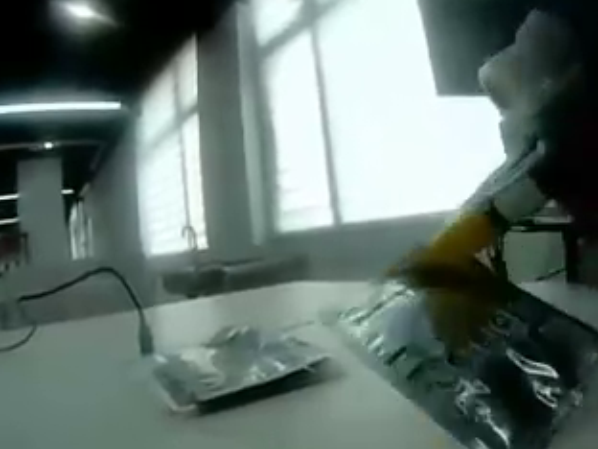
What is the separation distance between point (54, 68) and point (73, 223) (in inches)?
101.41

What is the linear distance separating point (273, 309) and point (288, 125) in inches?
62.95

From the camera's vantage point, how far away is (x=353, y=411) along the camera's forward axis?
0.855 feet

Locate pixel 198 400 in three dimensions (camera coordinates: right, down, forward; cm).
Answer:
(-8.6, 14.2, 30.6)

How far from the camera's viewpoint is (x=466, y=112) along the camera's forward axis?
1.431m

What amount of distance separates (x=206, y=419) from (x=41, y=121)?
448.1cm

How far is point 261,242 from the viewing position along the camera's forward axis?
8.172 feet

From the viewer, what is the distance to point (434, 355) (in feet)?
0.755

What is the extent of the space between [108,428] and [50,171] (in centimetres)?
539.2

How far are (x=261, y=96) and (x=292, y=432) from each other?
2416mm

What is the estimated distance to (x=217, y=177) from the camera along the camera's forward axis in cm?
279.4

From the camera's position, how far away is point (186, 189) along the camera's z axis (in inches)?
131.82

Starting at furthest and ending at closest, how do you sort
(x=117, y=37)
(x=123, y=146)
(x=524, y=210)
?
(x=123, y=146) → (x=117, y=37) → (x=524, y=210)

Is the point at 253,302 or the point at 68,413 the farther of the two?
the point at 253,302

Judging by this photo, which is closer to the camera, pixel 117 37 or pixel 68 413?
pixel 68 413

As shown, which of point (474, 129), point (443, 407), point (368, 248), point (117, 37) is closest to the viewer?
point (443, 407)

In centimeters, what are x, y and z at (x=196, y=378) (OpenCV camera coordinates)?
(-9.8, 14.2, 35.3)

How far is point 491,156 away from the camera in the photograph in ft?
4.475

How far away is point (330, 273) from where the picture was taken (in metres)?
2.050

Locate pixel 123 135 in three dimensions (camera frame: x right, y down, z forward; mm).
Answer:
(-2104, -1139, 4520)

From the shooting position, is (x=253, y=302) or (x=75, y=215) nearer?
(x=253, y=302)

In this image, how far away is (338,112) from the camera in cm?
197.2

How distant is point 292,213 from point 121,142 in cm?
324.7
